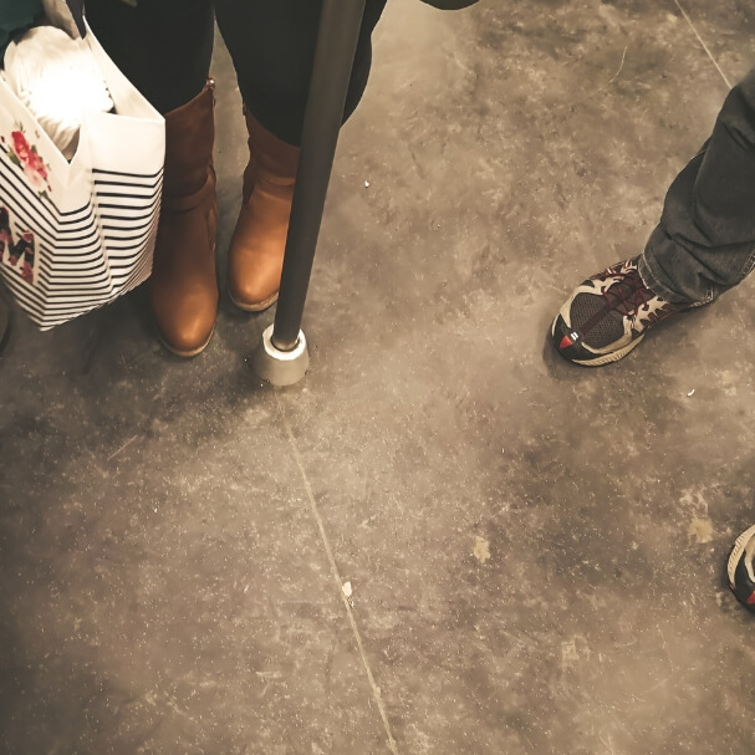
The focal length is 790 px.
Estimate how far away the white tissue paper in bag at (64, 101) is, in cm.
60.7
